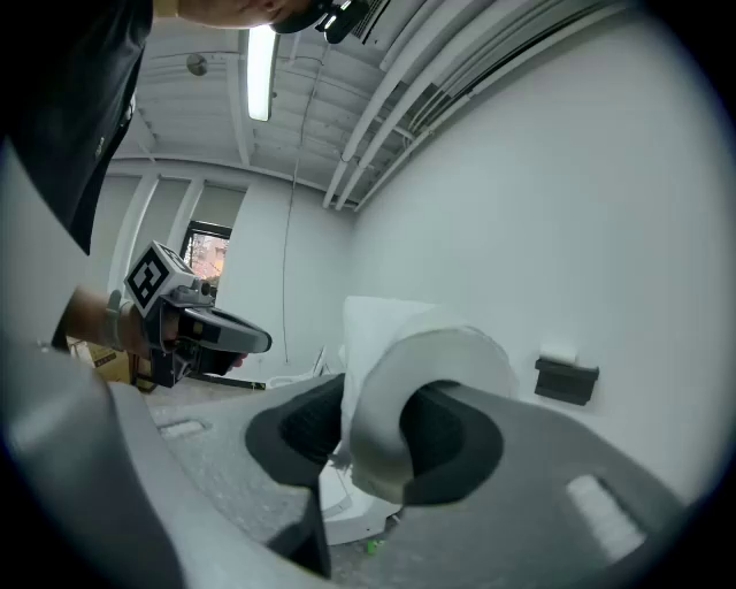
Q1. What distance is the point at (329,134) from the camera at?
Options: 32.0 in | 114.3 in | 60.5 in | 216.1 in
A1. 60.5 in

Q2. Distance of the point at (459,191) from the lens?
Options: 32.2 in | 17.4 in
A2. 32.2 in

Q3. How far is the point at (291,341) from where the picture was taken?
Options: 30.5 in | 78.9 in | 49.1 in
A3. 78.9 in

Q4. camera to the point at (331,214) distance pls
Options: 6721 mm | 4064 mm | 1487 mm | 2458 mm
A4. 2458 mm

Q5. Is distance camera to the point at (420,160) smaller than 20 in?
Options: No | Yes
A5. No

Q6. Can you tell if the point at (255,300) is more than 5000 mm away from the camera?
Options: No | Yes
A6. No

